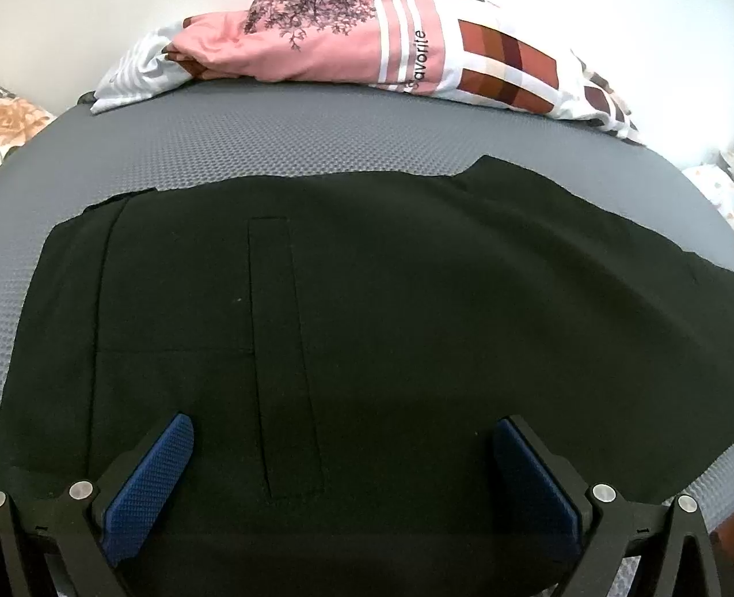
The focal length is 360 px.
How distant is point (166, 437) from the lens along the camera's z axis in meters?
0.082

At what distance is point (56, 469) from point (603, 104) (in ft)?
2.422

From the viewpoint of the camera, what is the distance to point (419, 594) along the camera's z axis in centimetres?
7.1

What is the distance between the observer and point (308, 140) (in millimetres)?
267

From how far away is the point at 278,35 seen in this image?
320mm

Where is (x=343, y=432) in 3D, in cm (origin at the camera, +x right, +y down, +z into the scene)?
(-0.7, 4.1, 10.3)

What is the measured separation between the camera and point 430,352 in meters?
0.123

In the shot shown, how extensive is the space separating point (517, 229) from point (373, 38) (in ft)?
1.015

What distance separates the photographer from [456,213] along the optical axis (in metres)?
0.168

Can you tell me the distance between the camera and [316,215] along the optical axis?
15.2cm

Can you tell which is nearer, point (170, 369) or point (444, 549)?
point (444, 549)

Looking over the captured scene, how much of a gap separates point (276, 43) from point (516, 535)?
45.7cm

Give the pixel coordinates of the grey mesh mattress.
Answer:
[284,152]

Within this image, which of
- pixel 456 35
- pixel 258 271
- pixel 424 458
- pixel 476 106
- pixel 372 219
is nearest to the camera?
pixel 424 458

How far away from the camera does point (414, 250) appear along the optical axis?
148mm

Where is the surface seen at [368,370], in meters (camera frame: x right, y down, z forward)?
(0.001, 0.024, 0.116)

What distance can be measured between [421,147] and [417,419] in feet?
0.791
